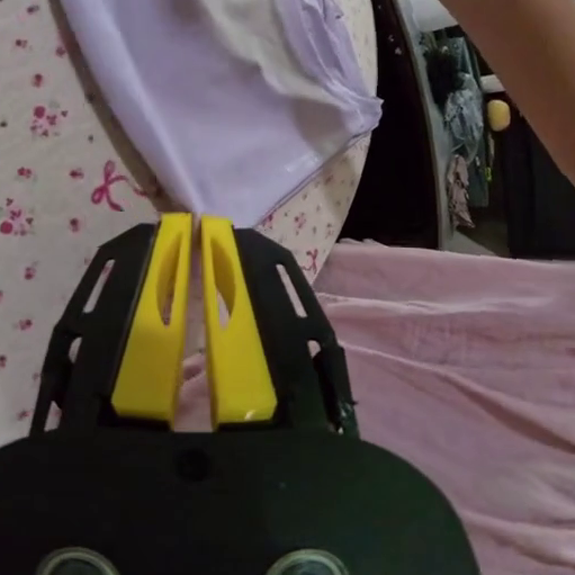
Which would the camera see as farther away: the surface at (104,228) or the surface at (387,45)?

the surface at (387,45)

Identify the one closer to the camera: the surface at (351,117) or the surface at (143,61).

the surface at (143,61)

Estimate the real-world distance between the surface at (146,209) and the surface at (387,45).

72 cm

